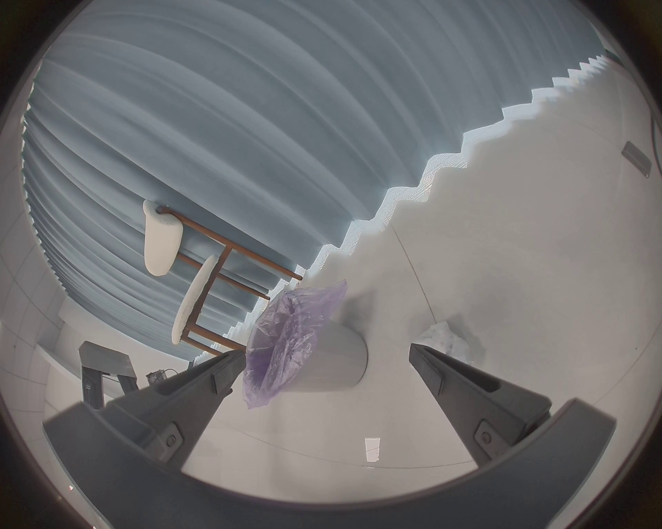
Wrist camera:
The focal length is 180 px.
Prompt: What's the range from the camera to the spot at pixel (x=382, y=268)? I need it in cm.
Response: 54.9cm

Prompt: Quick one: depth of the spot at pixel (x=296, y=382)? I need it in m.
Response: 0.292m

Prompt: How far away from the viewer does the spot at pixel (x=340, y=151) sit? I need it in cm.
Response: 52.3cm

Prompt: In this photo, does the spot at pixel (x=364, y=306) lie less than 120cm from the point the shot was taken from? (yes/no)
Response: yes

